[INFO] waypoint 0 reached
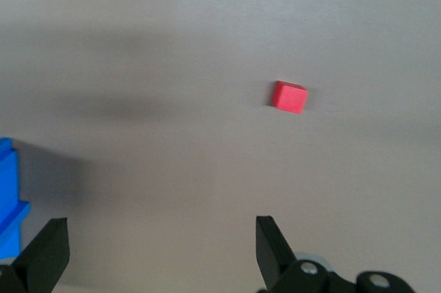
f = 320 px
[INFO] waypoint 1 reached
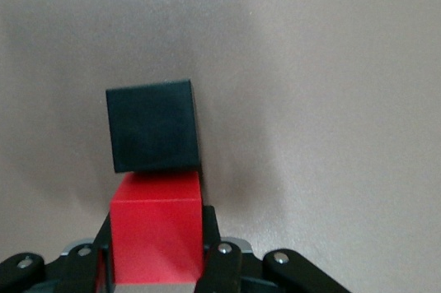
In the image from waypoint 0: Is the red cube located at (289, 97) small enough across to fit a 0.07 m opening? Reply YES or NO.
YES
